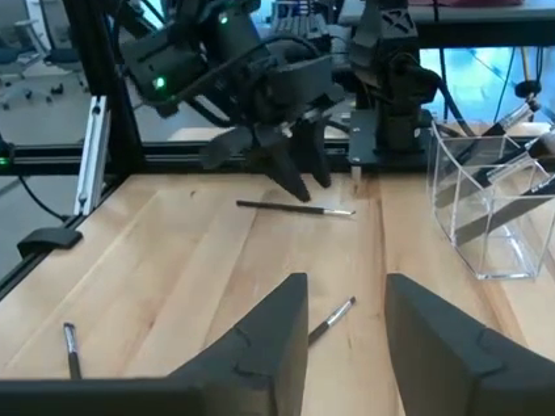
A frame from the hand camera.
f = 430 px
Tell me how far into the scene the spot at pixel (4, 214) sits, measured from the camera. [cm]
The spot at pixel (4, 214) is at a depth of 226.6 centimetres.
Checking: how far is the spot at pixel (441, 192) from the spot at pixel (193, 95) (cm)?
The Euclidean distance from the spot at pixel (441, 192) to the spot at pixel (193, 95) measures 25.9 centimetres.
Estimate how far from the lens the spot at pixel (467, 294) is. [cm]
The range from the camera to the spot at pixel (467, 294) is 32.7 centimetres.
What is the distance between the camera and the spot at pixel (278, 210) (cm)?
The distance between the lens and the spot at pixel (278, 210) is 47.2 centimetres.
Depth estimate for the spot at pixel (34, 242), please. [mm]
Measured from the camera, the spot at pixel (34, 242) is 447 millimetres away.
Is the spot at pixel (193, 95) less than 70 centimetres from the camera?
Yes.
